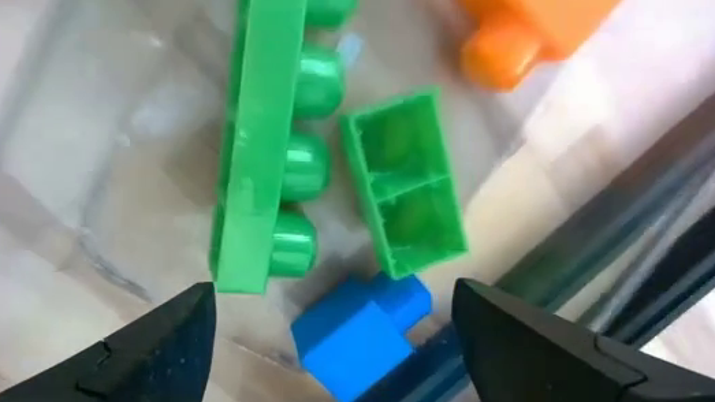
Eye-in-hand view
Query: If someone pokes the left side of the orange brick at <533, 25> from the camera's perspective, does it slide farther or closer with respect to the small hollow green brick at <409, 186>?
Result: farther
Query: Reading the photo row by row from the top, which of the orange brick at <533, 25> or the small hollow green brick at <409, 186> would you reach first?
Result: the orange brick
Query: To centre the orange brick at <533, 25> in the frame, would a right or left pan of the camera help?
Result: right
Query: In a copy of this image mirrored top-to-bottom, is the small hollow green brick at <409, 186> to the right or left of the long green studded brick at <267, 144>?
Result: right
